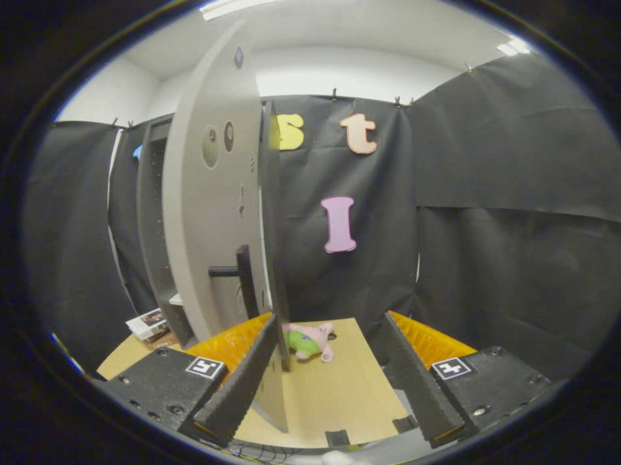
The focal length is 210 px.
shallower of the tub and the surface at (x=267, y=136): no tub visible
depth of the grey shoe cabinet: 0.533 m
